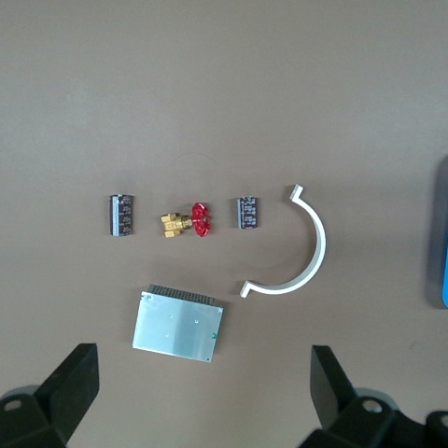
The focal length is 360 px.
how far is the hand from the white curved plastic clip at (305,275) at the finger tips
Answer in inches. Reply in plain English. -> Distance from the claw tips to the white curved plastic clip at (305,275) is estimated at 17.2in.
Tell me whether the silver metal box at (177,321) sits left of the fingers. True or false? -> true
